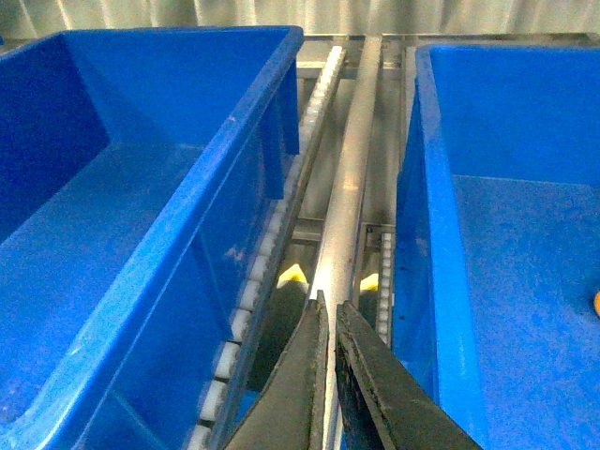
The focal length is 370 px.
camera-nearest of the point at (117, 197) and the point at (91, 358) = point at (91, 358)
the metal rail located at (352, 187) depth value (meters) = 0.476
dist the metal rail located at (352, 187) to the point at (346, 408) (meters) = 0.406
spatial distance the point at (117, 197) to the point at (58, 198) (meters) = 0.087
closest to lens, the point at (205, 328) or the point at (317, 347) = point at (317, 347)
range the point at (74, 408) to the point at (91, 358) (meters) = 0.019
